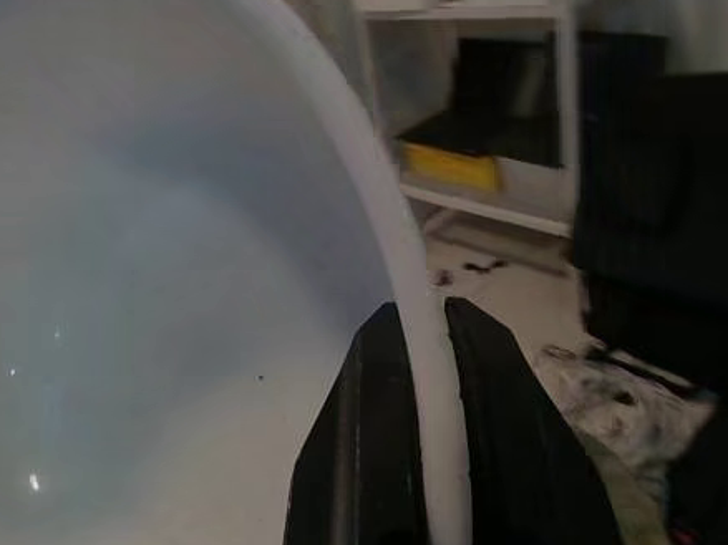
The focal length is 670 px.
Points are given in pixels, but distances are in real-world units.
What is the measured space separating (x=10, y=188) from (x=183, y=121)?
4.8 cm

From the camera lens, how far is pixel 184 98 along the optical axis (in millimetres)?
113

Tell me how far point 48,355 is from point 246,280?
5.6 centimetres

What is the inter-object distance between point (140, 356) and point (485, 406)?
0.09m

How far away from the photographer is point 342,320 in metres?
0.11

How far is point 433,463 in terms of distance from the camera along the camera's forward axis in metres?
0.07

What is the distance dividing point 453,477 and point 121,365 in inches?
3.80

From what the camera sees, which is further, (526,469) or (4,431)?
(4,431)

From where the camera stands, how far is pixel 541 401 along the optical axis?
7.6cm

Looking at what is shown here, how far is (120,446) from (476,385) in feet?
0.32

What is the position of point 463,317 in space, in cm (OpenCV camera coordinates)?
(1.2, 0.5, 8.5)

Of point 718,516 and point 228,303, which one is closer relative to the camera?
point 228,303

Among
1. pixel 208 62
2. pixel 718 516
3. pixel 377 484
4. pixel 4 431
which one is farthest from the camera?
pixel 718 516

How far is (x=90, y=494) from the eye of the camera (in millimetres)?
146

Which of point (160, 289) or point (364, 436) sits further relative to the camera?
point (160, 289)

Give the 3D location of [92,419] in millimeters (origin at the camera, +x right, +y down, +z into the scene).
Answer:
(-59, 32, 147)

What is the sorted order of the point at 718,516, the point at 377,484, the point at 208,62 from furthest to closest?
the point at 718,516 → the point at 208,62 → the point at 377,484

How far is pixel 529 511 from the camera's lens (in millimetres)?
64

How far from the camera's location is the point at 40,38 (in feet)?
0.37

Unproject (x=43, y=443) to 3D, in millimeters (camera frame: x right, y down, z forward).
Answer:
(-70, 37, 149)

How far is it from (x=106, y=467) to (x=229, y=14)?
10.5 centimetres

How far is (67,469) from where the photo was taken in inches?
5.82

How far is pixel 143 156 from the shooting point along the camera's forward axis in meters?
0.13
